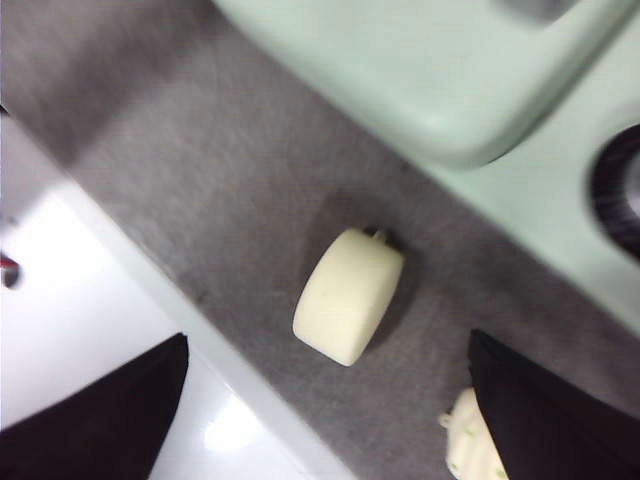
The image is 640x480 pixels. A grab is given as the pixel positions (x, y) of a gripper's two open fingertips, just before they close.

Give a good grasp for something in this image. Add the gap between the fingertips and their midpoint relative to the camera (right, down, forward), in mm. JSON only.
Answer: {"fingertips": [[308, 269], [410, 322]], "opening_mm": 60, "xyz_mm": [15, 29, 231]}

